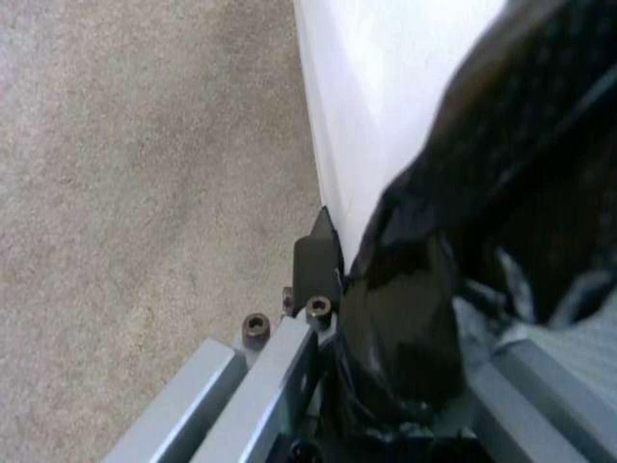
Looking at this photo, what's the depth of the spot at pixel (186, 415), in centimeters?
about 6.9 cm
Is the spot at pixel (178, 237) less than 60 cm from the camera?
yes
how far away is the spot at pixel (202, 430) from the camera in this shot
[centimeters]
about 7.3 cm
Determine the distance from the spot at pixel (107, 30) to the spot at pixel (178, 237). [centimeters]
about 14.2 cm
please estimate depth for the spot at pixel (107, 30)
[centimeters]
about 25.9 cm
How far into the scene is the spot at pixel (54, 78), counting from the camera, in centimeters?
about 25.0 cm
